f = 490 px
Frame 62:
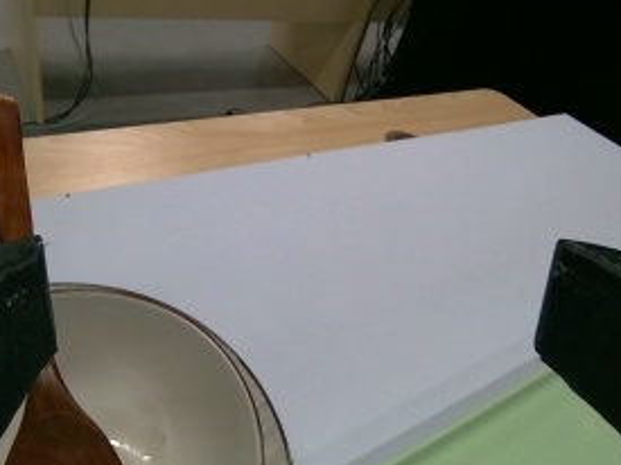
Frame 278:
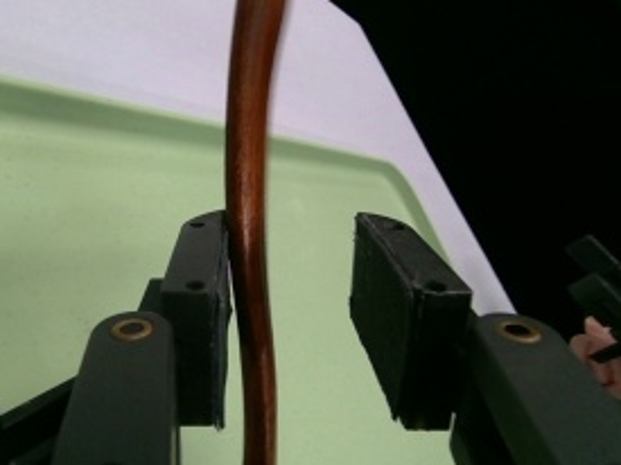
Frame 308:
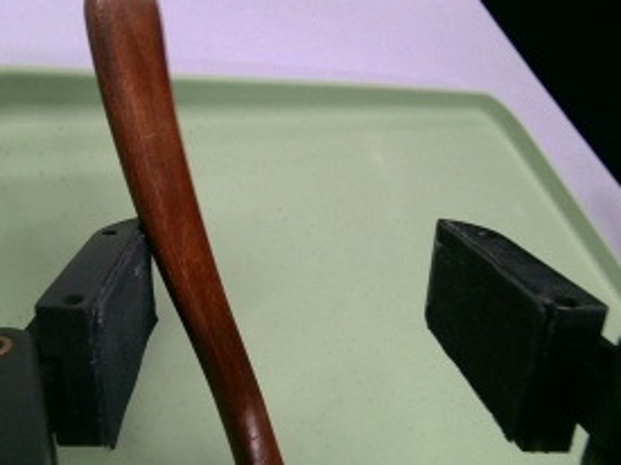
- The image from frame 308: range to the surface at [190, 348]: 12.0 centimetres
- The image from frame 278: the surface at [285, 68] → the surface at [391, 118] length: 22.2 centimetres
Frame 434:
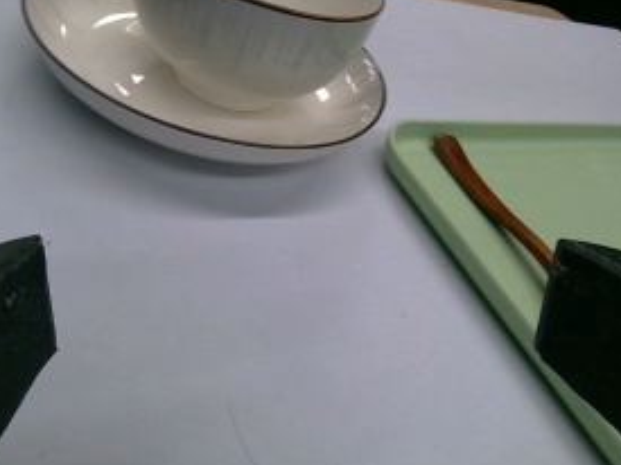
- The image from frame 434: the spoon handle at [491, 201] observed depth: 27.4 centimetres
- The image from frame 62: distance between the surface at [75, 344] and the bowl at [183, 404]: 4.7 centimetres
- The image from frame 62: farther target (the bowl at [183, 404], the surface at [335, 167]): the surface at [335, 167]
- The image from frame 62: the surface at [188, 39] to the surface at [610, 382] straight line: 224.2 centimetres
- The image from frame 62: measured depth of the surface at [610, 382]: 8.3 centimetres
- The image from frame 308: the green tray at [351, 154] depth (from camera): 22.4 centimetres
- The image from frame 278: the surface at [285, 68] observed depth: 35.3 centimetres
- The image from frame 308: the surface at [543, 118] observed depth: 48.6 centimetres
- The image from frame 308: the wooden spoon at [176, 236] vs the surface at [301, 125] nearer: the wooden spoon at [176, 236]
